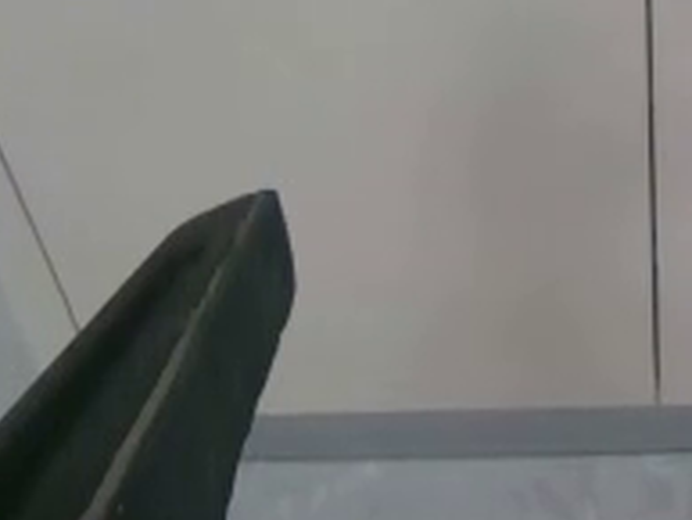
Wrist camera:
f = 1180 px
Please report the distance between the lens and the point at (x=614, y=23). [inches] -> 26.4
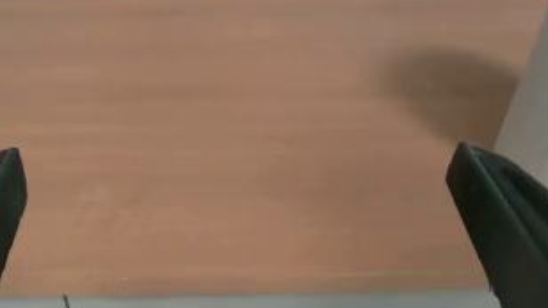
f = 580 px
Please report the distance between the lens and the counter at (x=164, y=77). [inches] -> 25.0
